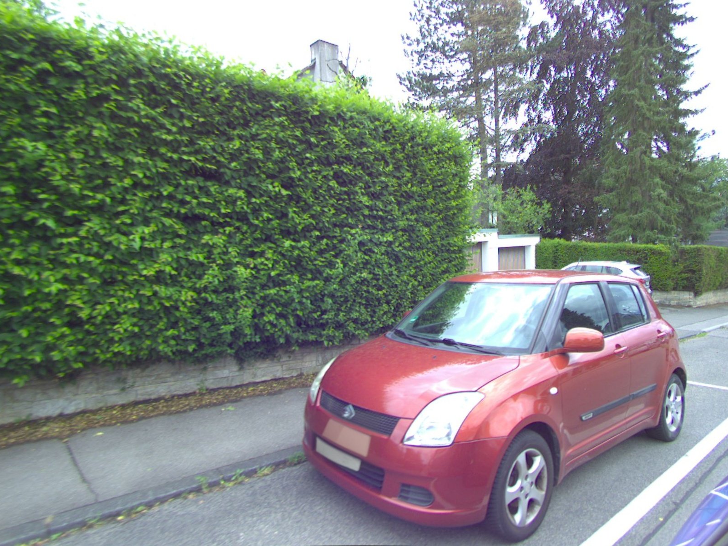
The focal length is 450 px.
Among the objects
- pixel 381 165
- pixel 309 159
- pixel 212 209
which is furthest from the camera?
pixel 381 165

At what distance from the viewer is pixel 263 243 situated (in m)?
4.92

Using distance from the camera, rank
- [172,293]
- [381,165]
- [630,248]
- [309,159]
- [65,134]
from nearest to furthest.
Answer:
[65,134], [172,293], [309,159], [381,165], [630,248]

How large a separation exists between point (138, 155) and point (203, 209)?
0.74 m

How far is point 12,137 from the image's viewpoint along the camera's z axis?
341 centimetres

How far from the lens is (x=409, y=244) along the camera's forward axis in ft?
21.0

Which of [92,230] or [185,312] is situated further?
[185,312]

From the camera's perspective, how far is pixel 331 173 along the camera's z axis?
540 cm

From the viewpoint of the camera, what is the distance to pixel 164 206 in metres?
4.26

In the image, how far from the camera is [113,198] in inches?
156

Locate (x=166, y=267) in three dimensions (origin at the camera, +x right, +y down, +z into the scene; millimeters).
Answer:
(-1850, -52, 4222)

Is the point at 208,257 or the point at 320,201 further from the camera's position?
the point at 320,201

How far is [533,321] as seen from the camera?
5.02 meters

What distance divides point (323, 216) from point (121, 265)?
2.25m

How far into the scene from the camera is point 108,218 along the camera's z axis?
398 centimetres

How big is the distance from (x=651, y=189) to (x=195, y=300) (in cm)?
1997

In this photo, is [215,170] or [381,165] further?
[381,165]

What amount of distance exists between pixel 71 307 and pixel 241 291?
1503 millimetres

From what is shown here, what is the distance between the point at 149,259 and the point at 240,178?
1.19 metres

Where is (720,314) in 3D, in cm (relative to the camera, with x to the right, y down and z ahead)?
(1112, 124, 1414)

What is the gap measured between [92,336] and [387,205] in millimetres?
3633

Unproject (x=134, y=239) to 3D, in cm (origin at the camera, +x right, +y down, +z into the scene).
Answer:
(-192, -28, 377)

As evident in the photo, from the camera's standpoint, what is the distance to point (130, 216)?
4.04 metres
